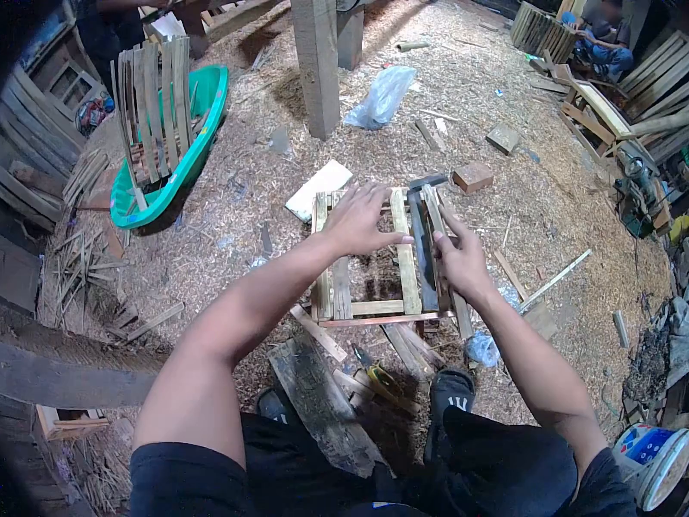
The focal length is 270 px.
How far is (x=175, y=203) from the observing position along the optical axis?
698 mm

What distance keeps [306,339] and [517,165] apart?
35.65 inches

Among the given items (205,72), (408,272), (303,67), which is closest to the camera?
(408,272)

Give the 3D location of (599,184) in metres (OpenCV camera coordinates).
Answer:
(1.066, -0.334, 0.691)

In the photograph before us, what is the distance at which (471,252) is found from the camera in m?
0.342

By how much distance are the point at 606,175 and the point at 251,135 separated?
4.896 feet

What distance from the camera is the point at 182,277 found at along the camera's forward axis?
671 millimetres

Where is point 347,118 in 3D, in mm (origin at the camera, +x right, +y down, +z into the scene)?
(1, -448, 765)

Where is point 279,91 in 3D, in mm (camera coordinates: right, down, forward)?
(-268, -648, 860)

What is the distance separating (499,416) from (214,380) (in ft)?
2.268

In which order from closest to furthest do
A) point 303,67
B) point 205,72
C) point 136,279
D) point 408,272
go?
point 408,272
point 303,67
point 136,279
point 205,72

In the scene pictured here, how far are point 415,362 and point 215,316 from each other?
0.485 meters

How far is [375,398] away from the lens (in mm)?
567

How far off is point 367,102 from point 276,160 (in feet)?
1.077

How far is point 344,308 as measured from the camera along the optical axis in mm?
412

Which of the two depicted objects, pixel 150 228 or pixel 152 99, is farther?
pixel 150 228

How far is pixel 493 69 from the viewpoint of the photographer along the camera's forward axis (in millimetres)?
992

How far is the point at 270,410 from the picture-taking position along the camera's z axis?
54.4 cm

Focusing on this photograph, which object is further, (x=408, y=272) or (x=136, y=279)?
(x=136, y=279)

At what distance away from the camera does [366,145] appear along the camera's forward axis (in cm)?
77.2

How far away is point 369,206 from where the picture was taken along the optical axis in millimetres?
425

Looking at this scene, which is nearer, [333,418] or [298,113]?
[333,418]

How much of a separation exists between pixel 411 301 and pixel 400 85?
2.152 feet
